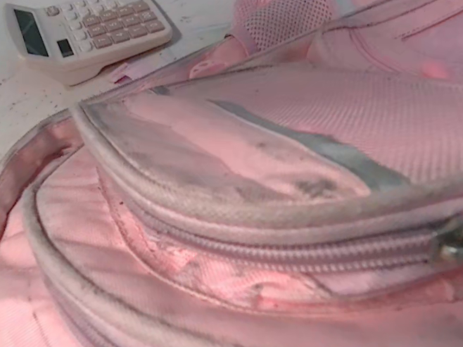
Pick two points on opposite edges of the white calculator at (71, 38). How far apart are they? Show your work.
Actual span ≈ 14.2 cm
Edge pixels: (16, 48), (168, 23)
Span in pixels = √((168 - 16)² + (48 - 23)²) = 154 px
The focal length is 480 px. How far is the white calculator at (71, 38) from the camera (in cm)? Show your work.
Depth = focal length · actual span / span in pixels = 480 · 14.2 / 154 = 44.3 cm
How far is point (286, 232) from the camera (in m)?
0.100
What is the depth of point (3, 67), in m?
0.502
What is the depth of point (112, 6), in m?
0.481
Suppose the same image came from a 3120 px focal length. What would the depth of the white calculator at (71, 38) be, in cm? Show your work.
Depth = focal length · actual span / span in pixels = 3120 · 14.2 / 154 = 287.7 cm
